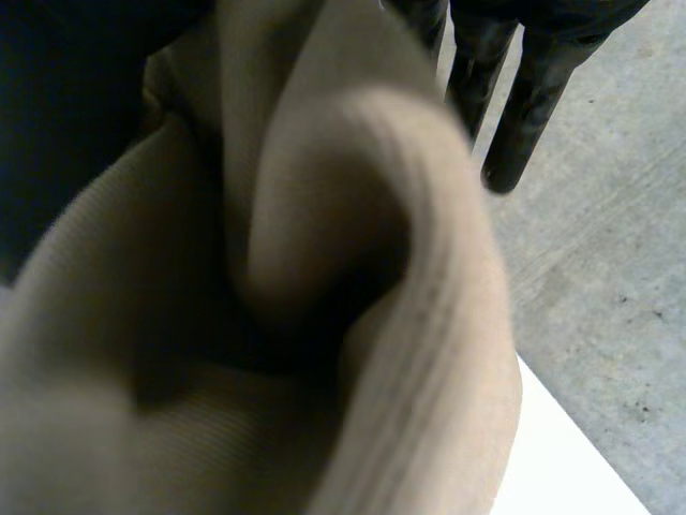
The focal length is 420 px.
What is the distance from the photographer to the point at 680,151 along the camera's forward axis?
540mm

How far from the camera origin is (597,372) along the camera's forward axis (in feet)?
1.796

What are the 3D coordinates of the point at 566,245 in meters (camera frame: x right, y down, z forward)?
(0.321, -0.013, 0.594)

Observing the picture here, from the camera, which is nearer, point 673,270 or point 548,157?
point 673,270

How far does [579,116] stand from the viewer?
24.11 inches

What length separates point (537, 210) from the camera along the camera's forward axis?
0.621 meters

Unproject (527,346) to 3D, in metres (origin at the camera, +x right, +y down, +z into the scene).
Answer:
(0.268, 0.131, 0.598)

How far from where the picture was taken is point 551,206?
613 millimetres

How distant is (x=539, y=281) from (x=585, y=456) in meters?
0.237

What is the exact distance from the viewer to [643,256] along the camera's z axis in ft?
1.777

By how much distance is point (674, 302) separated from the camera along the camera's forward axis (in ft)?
1.696

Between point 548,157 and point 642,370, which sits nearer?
point 642,370

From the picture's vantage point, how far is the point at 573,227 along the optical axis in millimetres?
591

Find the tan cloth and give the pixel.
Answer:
(429, 355)

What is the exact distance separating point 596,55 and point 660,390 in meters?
0.469

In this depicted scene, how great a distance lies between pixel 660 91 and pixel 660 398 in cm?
40.0

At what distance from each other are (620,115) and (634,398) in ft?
1.246
